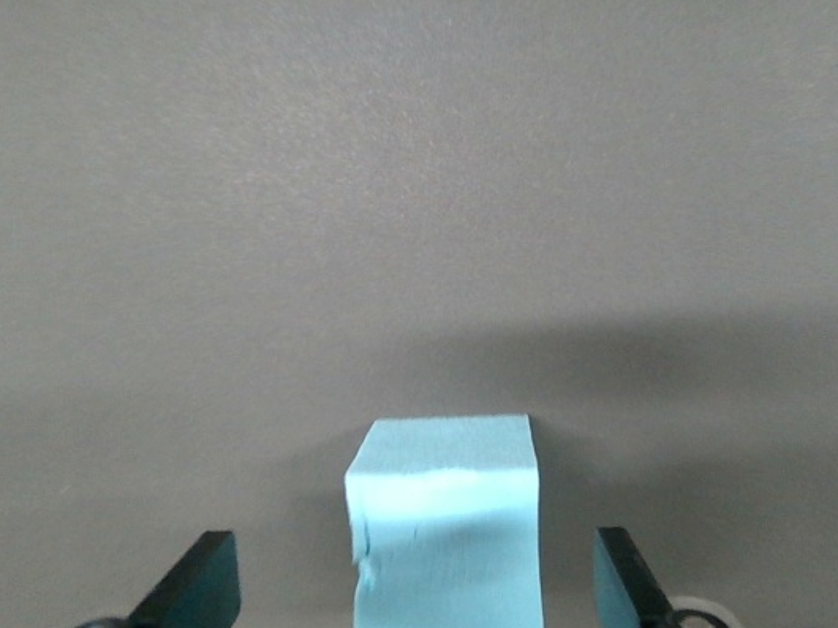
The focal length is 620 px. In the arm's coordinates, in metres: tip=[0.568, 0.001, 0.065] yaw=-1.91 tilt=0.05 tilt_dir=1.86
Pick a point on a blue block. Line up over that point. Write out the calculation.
Blue block: at (448, 540)
Where the gripper would land: (420, 561)
Gap right in the picture: about 0.007 m
Gap up in the picture: about 0.006 m
Picture right, in the arm's axes = (cos(yaw), sin(yaw)) = (cos(-1.91), sin(-1.91)) = (-0.333, -0.943)
Picture up, in the arm's axes = (-sin(yaw), cos(yaw)) = (0.943, -0.333)
Move = gap right * picture right + gap up * picture up = 0.007 * (-0.333, -0.943) + 0.006 * (0.943, -0.333) = (0.003, -0.009) m
Goal = tip + move = (0.568, 0.001) + (0.003, -0.009) = (0.571, -0.008) m
Length of the move = sqrt(0.003^2 + (-0.009)^2) = 0.009 m
Lined up to begin with (within 0.02 m)? 0.009 < 0.02, so yes
